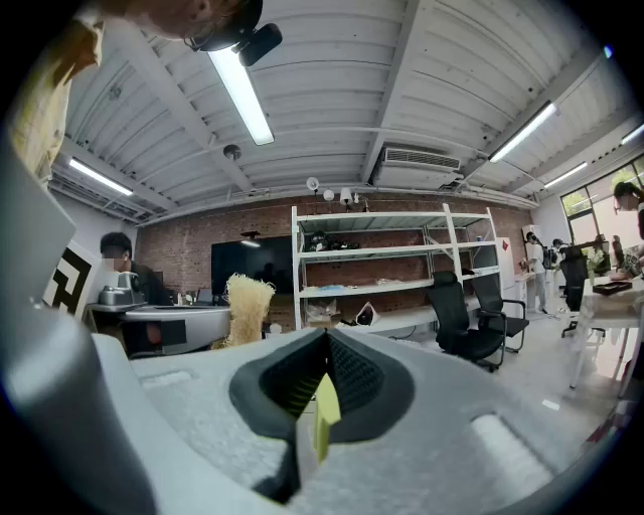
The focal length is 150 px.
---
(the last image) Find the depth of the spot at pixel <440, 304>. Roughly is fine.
roughly 1.3 metres
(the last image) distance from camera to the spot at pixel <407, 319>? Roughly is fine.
roughly 1.6 metres
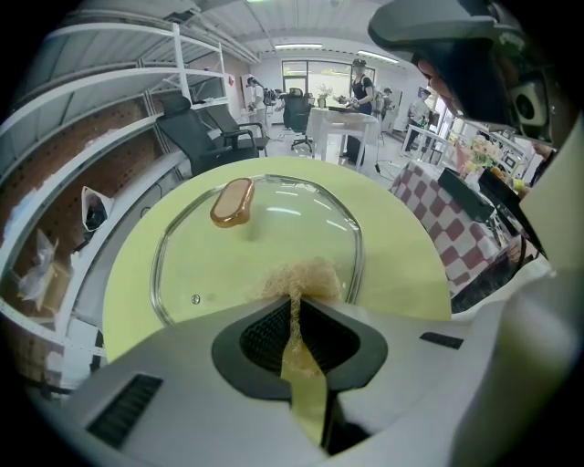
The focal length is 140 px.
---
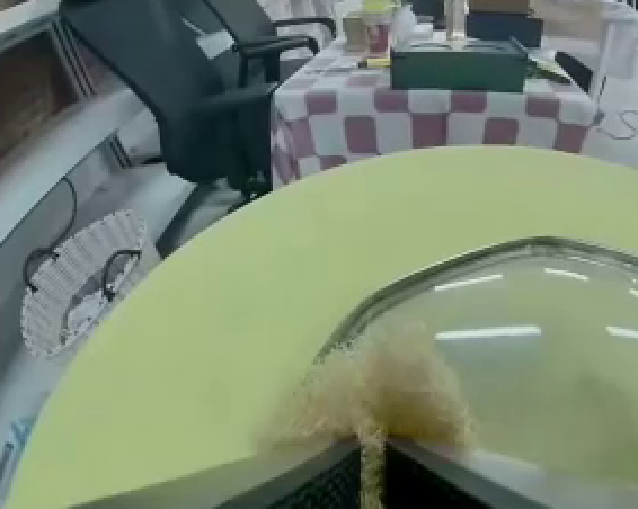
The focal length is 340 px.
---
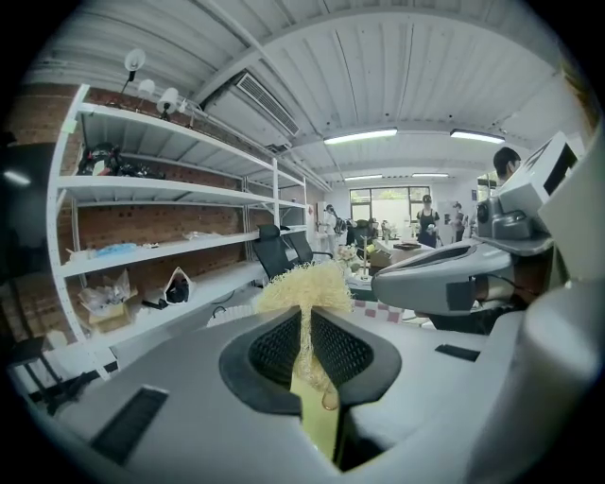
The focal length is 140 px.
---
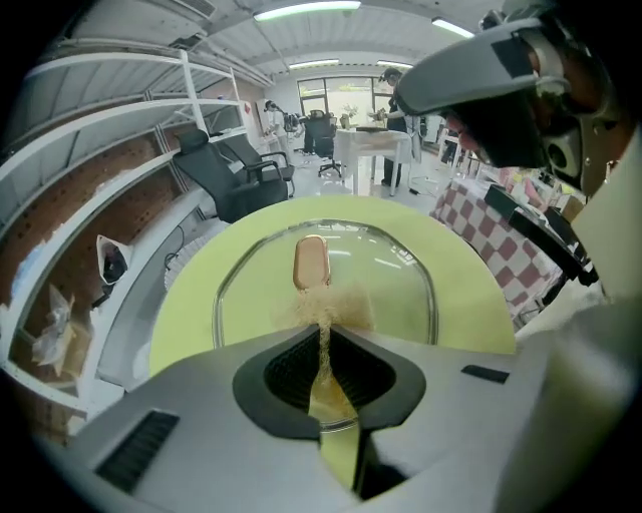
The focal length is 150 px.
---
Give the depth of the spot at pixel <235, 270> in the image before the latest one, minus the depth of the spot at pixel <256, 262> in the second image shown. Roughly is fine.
1.5 metres
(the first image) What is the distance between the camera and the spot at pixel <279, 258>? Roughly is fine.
roughly 1.8 metres
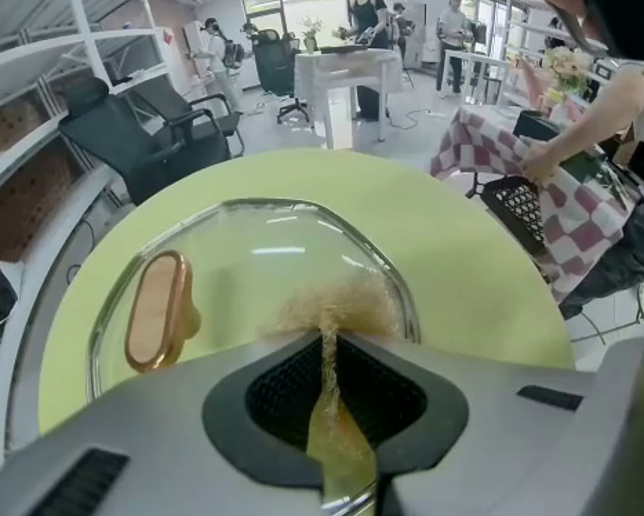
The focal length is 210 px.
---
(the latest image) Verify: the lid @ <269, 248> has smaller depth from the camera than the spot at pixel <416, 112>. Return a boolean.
true
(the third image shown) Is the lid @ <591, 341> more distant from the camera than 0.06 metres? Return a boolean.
true
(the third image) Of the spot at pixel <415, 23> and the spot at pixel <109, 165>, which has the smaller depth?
the spot at pixel <415, 23>
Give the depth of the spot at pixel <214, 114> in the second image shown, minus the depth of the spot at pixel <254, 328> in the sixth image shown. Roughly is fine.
1.0 metres
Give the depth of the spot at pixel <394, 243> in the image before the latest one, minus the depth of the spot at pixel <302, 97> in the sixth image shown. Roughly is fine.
-1.4 metres
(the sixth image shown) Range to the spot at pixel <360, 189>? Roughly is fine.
roughly 0.2 metres
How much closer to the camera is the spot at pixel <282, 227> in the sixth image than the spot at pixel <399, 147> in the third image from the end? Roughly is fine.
2.6 metres
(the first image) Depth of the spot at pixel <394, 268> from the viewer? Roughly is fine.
roughly 2.2 metres
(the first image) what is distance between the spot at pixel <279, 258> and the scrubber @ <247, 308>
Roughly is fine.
roughly 1.8 metres
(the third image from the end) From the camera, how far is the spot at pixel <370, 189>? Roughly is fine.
roughly 5.4 metres
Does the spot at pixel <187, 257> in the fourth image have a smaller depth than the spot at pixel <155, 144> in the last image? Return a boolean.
false
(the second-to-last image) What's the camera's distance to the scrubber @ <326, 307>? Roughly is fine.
roughly 0.1 metres
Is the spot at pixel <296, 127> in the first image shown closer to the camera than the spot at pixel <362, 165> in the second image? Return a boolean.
true
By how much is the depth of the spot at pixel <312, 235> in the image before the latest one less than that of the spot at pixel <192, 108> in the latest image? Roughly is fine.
1.2 metres
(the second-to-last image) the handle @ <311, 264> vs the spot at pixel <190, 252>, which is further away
the spot at pixel <190, 252>
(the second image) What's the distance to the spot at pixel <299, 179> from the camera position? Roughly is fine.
roughly 0.3 metres
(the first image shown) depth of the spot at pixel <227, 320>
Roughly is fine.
roughly 0.1 metres
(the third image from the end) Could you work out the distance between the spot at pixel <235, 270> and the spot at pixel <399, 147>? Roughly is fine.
roughly 4.3 metres
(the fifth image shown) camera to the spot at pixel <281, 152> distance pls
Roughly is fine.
roughly 1.7 metres
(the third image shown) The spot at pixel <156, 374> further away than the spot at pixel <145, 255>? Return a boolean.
false
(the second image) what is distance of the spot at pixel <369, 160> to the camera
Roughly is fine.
roughly 2.2 metres
